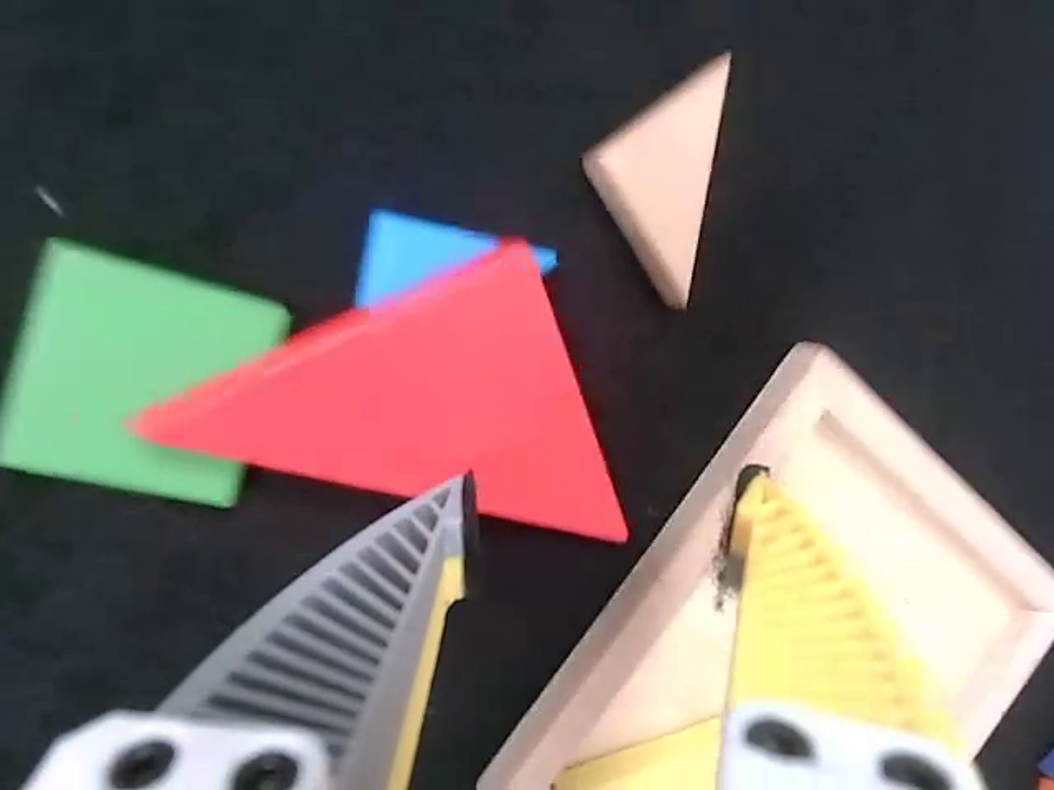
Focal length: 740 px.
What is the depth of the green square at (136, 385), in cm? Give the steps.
True span ≈ 3.5 cm
Edge pixels: (107, 485), (170, 271)
Span in pixels = √((170 - 107)² + (485 - 271)²) = 223 px
Distance from the camera = focal length · true span / span in pixels = 740 · 3.5 / 223 = 11.6 cm
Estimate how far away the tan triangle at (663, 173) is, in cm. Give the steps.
True span ≈ 2.5 cm
Edge pixels: (584, 159), (709, 182)
Span in pixels = √((709 - 584)² + (182 - 159)²) = 127 px
Distance from the camera = focal length · true span / span in pixels = 740 · 2.5 / 127 = 14.6 cm
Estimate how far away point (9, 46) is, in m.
0.114
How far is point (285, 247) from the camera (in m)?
0.129
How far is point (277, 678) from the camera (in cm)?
8.4
